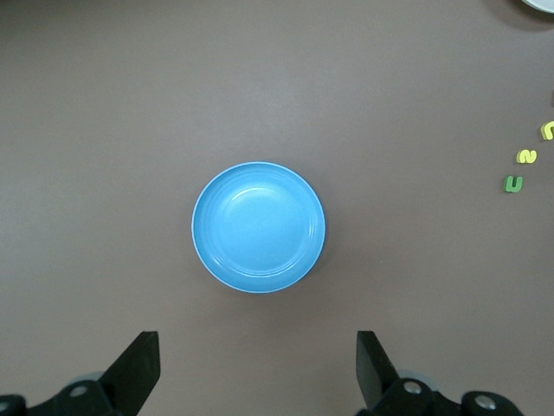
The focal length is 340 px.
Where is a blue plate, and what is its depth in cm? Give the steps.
Pixel: (258, 220)
Edge pixels: (191, 227), (325, 227)
Apparent span = 325 - 191 = 134 px
Actual span ≈ 19.9 cm
Depth = focal length · actual span / apparent span = 340 · 19.9 / 134 = 50.5 cm
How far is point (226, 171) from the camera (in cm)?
48.2
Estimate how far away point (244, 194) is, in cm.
50.6
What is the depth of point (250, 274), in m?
0.52
